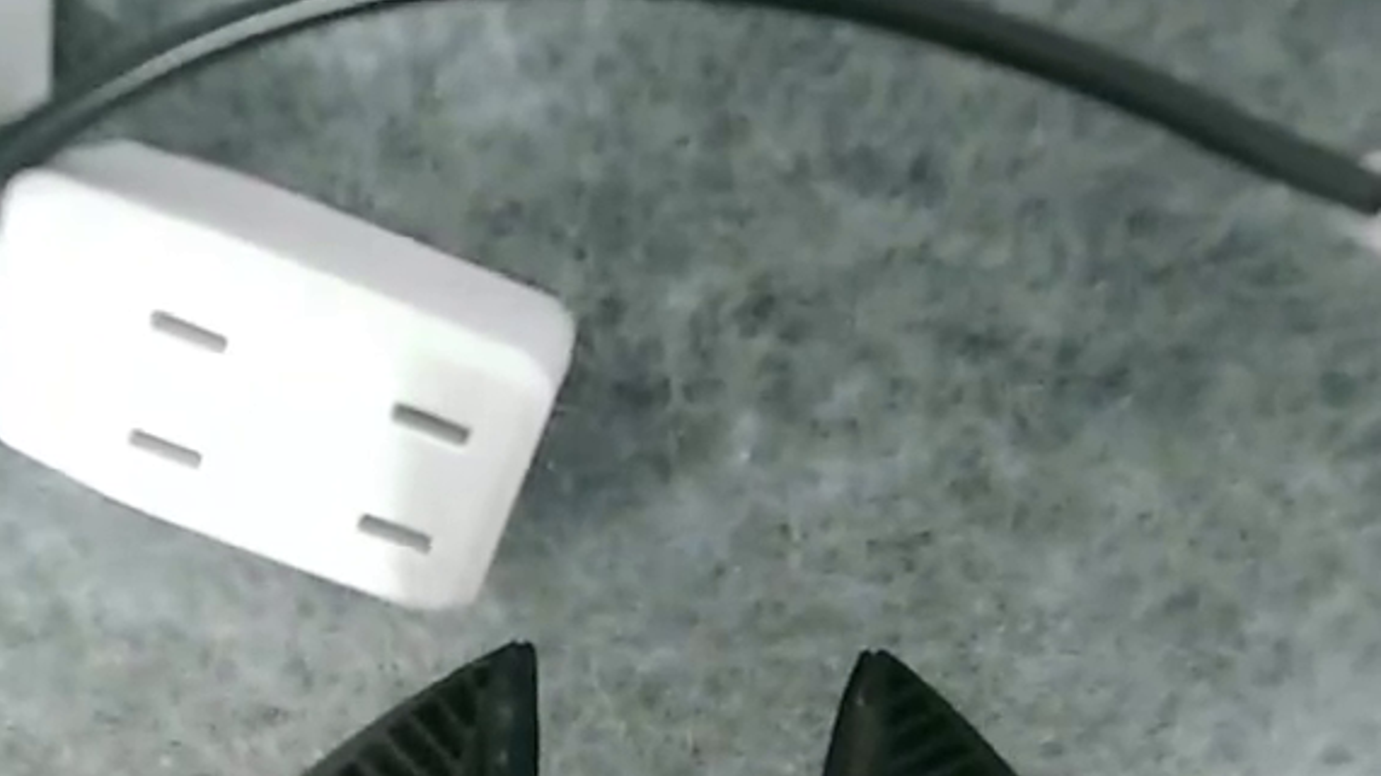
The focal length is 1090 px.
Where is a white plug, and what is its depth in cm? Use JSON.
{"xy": [259, 368], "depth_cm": 9.6}
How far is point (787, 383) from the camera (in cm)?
11.6
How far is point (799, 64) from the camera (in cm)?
10.2
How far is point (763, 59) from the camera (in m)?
0.101
